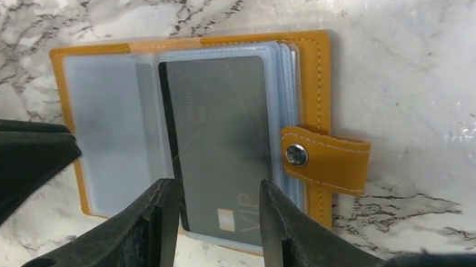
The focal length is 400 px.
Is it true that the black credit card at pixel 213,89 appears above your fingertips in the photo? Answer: Yes.
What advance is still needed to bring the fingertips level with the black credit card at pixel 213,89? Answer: I'd say 4.4 cm.
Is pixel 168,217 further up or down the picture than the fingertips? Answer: Pixel 168,217 is further down in the picture.
